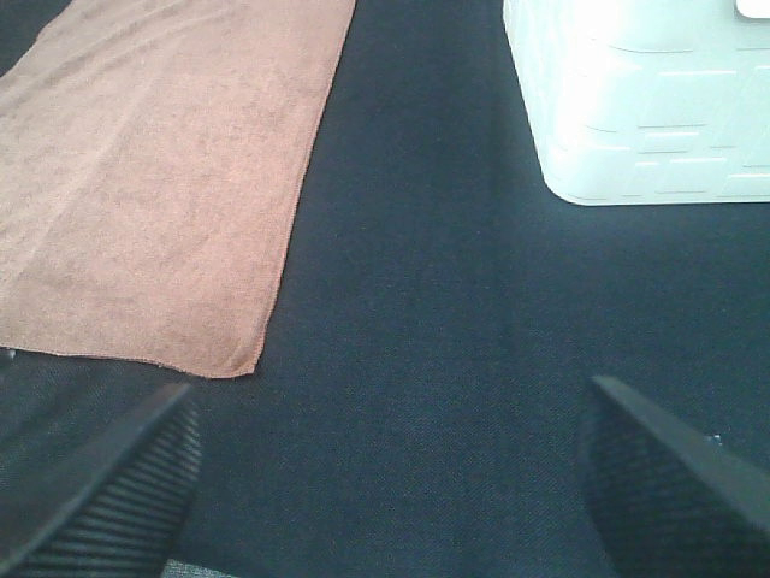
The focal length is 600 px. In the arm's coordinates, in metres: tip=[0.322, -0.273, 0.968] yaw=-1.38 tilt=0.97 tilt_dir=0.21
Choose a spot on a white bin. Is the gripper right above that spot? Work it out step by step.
White bin: pixel (645, 90)
Where the gripper would land: below the picture
Gap right in the picture ≈ 0.169 m
Gap up in the picture ≈ 0.269 m
Picture right, in the arm's axes = (cos(yaw), sin(yaw)) = (cos(-1.38), sin(-1.38)) = (0.190, -0.982)
Picture up, in the arm's axes = (-sin(yaw), cos(yaw)) = (0.982, 0.190)
Move = gap right × picture right + gap up × picture up = 0.169 × (0.190, -0.982) + 0.269 × (0.982, 0.190) = (0.296, -0.115) m
Goal = tip + move = (0.322, -0.273) + (0.296, -0.115) = (0.618, -0.388) m
Distance to move = √(0.296² + (-0.115)²) = 0.318 m
Lined up (within 0.02 m)? 0.318 ≥ 0.02, so no
